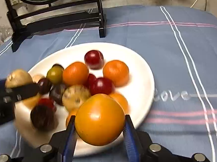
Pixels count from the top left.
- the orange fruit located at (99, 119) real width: 38 millimeters
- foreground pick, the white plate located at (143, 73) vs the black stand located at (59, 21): the white plate
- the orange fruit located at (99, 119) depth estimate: 101 millimeters
